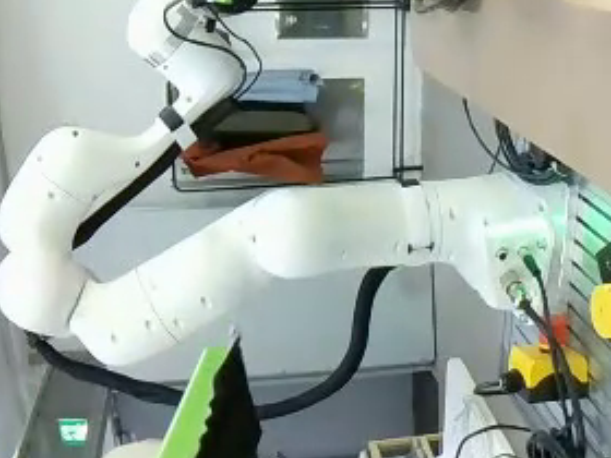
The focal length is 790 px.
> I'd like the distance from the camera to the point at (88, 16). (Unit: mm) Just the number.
4158
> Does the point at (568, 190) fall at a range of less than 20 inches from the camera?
no
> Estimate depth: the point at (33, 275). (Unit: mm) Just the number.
980
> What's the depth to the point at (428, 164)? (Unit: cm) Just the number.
438.4
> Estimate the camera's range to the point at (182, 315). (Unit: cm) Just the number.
98.5
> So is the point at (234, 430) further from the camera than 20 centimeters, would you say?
no
